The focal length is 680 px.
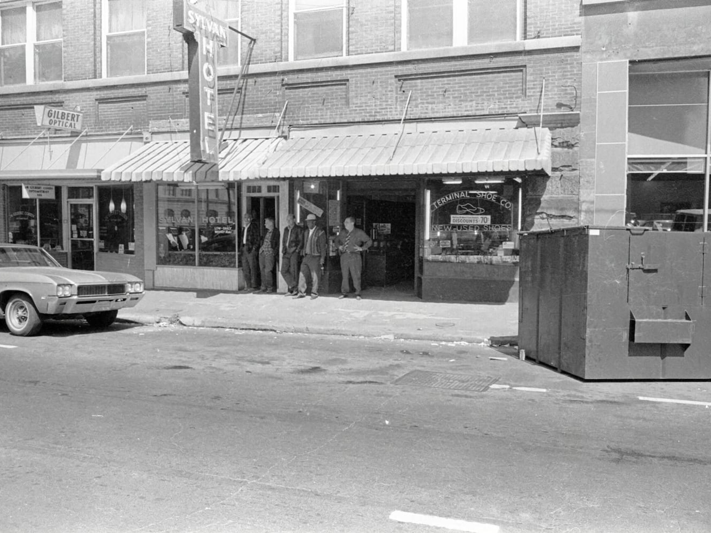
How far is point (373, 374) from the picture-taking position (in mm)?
8173

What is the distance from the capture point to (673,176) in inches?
521

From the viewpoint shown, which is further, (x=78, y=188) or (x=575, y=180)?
(x=78, y=188)

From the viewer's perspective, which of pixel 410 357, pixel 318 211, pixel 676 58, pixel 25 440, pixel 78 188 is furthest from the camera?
pixel 78 188

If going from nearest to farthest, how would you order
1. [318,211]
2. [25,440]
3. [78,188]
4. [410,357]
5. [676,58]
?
[25,440] → [410,357] → [676,58] → [318,211] → [78,188]

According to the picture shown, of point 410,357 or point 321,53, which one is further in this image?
point 321,53

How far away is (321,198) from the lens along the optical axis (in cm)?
1509

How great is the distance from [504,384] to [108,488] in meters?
4.71

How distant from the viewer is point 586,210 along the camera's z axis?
43.2 ft

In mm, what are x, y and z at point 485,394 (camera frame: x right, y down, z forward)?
(1358, 1345, 7203)

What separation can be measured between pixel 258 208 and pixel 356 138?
3.09 meters

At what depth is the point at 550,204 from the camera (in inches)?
523

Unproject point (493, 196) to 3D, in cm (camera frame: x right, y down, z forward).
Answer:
(273, -139, 1366)

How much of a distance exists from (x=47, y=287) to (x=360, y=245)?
639cm

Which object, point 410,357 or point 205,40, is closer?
point 410,357

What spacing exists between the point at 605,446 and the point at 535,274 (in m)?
3.96

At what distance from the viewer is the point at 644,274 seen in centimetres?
782

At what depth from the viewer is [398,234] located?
54.7 ft

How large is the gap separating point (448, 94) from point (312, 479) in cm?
1077

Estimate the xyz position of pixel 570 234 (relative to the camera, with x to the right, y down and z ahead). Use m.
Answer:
(2.56, -0.38, 8.19)

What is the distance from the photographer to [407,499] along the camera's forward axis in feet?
14.1

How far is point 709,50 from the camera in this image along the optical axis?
12.5 m

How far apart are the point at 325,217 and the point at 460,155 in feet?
12.4
